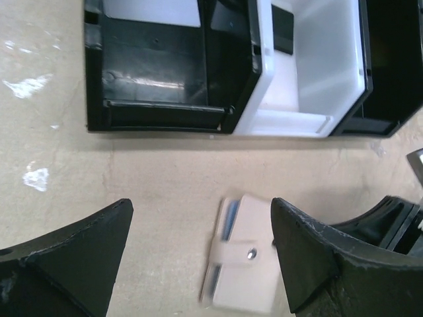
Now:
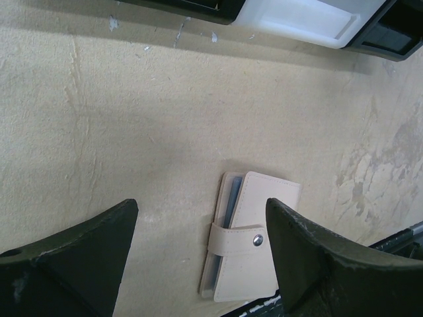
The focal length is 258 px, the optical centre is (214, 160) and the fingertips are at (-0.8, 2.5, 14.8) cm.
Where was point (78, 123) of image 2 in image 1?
[107, 197]
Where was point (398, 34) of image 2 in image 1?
[375, 121]
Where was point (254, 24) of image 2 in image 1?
[247, 132]
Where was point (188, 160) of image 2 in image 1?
[186, 225]
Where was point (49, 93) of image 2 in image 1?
[92, 177]
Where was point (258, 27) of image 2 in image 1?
[251, 134]
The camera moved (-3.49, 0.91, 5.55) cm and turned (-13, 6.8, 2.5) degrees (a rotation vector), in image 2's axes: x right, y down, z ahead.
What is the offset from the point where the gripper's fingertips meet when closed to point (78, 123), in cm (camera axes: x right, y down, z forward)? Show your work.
Match in image 1: (107, 197)
Lens distortion: small
Without the rotation = (107, 197) rotated by (13, -6.8, -2.5) degrees = (71, 144)
Parallax in y = 144 - 123 = 21 px
Pixels from centre = 144 - 160 = -16 px
Depth = (focal length * move down - pixels from centre * move ahead) / parallax = (258 * 0.91 - (-16) * 5.55) / 21 = (234.78 - (-88.8)) / 21 = 323.58 / 21 = 15.4 cm
Right of the camera = (x - centre x) * depth / focal length = (78 - 214) * 15.4 / 258 = -8.1 cm
Down from the camera = (y - centre y) * depth / focal length = (123 - 160) * 15.4 / 258 = -2.2 cm
Offset = (right, down, depth) - fingertips = (-8.1, -2.2, 15.4) - (-0.8, 2.5, 14.8) = (-7.3, -4.7, 0.6) cm
Between the fingers? no
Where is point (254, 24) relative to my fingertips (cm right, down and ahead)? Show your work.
Match in image 1: (247, 132)
Lens distortion: small
Without the rotation = (247, 132) rotated by (13, -6.8, -2.5) degrees = (214, 70)
Parallax in y = 70 - 24 = 46 px
Pixels from centre = 70 - 160 = -90 px
Depth = (focal length * move down - pixels from centre * move ahead) / parallax = (258 * 0.91 - (-90) * 5.55) / 46 = (234.78 - (-499.5)) / 46 = 734.28 / 46 = 16.0 cm
Right of the camera ≈ 2.5 cm
Down from the camera ≈ -8.6 cm
Offset = (right, down, depth) - fingertips = (2.5, -8.6, 16.0) - (-0.8, 2.5, 14.8) = (3.3, -11.1, 1.2) cm
Between the fingers? no
